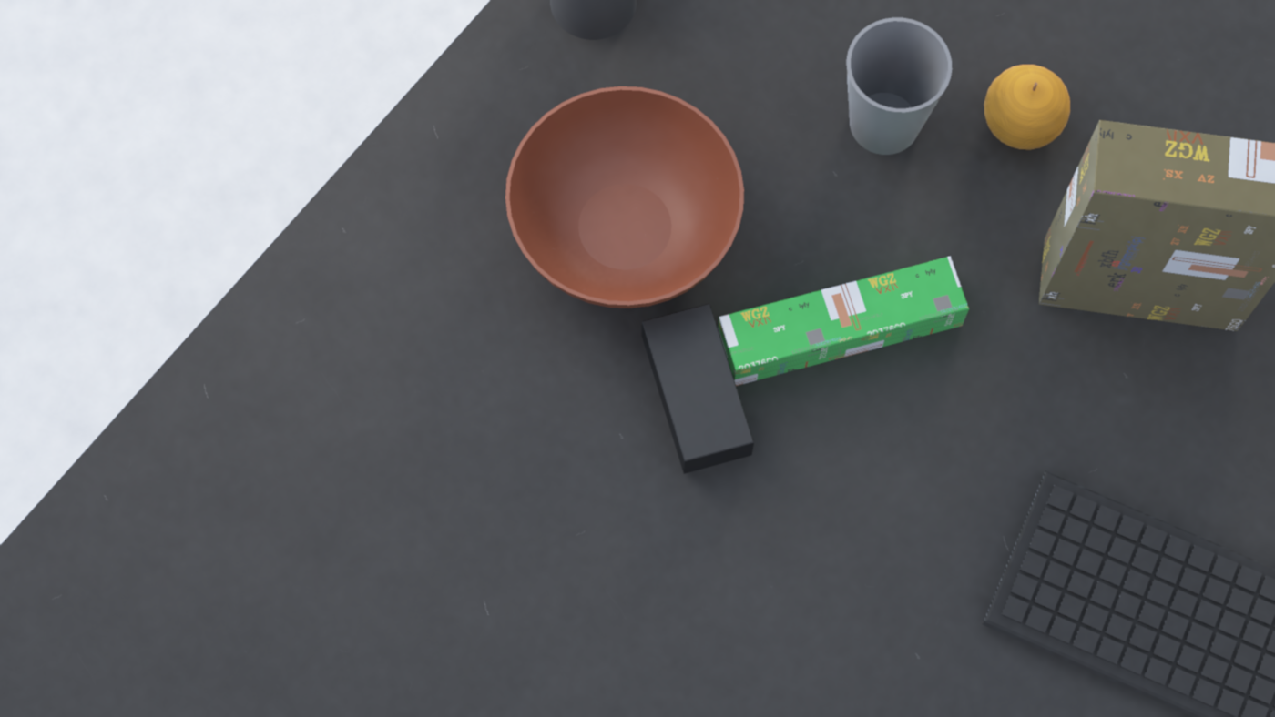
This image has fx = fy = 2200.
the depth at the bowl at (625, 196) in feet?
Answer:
5.8
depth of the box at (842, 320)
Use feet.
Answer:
5.6
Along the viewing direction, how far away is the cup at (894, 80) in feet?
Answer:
5.9
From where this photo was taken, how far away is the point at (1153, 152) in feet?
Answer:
5.1
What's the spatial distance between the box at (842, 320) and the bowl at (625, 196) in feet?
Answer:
0.7
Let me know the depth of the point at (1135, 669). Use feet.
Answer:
5.4
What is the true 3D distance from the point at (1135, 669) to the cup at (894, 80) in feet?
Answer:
1.7
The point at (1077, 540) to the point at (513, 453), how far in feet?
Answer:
1.4
